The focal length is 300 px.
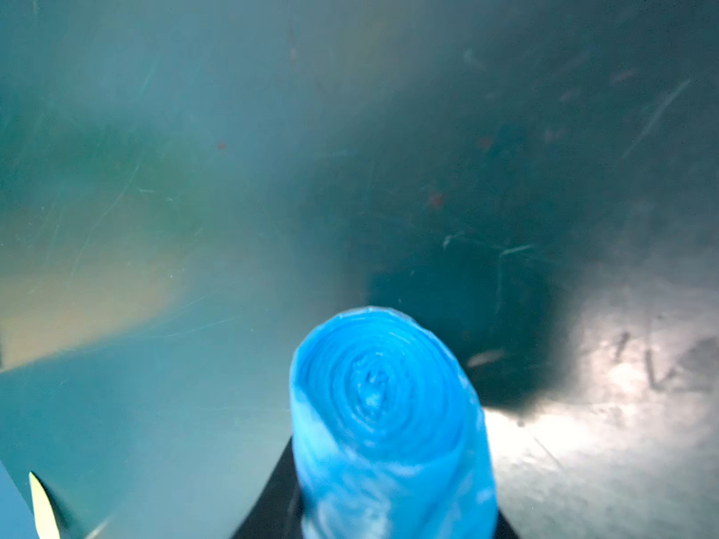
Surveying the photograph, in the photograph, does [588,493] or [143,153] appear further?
[143,153]

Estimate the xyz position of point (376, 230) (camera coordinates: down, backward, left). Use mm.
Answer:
(-11, -93, -5)

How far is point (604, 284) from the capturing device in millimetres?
73

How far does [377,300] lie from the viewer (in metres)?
0.099

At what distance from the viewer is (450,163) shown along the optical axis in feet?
0.259

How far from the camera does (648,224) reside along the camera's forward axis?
0.066 meters

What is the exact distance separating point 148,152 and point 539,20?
0.141 meters

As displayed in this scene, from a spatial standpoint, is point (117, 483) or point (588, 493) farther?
point (117, 483)

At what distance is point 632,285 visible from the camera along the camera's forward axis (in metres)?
0.071

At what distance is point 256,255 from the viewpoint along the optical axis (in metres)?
0.115

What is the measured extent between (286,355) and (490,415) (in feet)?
0.251

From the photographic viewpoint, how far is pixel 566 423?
86 millimetres

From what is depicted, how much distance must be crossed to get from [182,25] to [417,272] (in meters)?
0.111

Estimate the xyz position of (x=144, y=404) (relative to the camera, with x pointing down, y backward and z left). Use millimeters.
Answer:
(77, -187, 132)

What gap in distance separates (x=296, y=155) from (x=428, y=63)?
0.150 feet

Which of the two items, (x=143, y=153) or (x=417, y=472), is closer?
(x=417, y=472)

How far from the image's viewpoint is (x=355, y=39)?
0.260 feet
